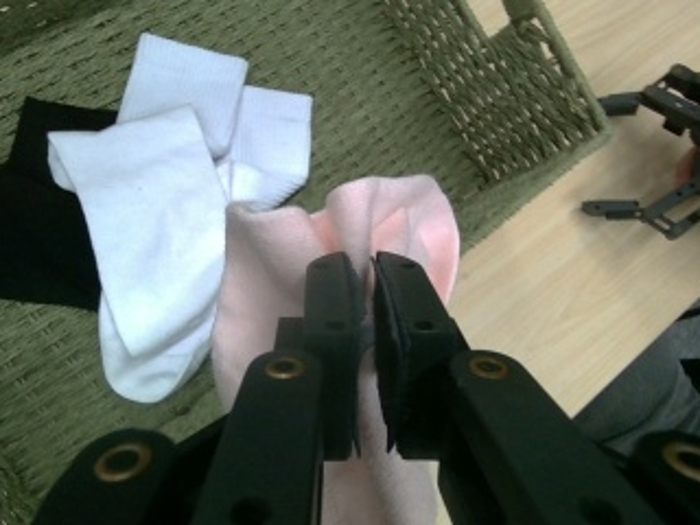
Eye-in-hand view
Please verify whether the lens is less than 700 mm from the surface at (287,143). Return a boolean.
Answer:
True
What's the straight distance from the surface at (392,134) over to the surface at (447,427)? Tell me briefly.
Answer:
Around 305 mm, point to point.
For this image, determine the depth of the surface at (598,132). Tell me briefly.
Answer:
Roughly 279 mm.
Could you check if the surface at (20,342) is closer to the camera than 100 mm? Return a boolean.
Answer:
False
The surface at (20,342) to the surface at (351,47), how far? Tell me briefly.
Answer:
Roughly 295 mm.
